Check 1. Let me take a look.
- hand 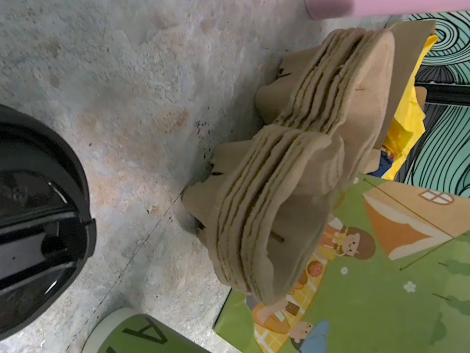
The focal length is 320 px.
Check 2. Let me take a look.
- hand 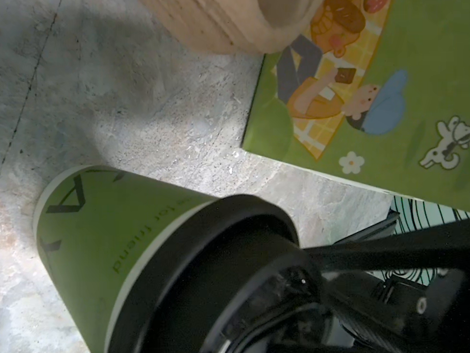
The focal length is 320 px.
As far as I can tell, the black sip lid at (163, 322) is 8.4 cm from the camera.
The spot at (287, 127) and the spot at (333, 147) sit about 3.5 cm from each other.
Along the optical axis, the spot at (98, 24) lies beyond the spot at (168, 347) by 7.5 cm.
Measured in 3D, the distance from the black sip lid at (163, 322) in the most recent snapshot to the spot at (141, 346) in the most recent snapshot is 0.8 cm.
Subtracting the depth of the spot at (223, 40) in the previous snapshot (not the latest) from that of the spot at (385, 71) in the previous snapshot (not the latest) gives 7.5 cm.
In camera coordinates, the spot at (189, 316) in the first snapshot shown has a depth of 30.3 cm.
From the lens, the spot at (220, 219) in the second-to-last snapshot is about 20.8 cm away.
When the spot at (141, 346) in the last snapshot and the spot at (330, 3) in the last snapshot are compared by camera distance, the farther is the spot at (330, 3) in the last snapshot.
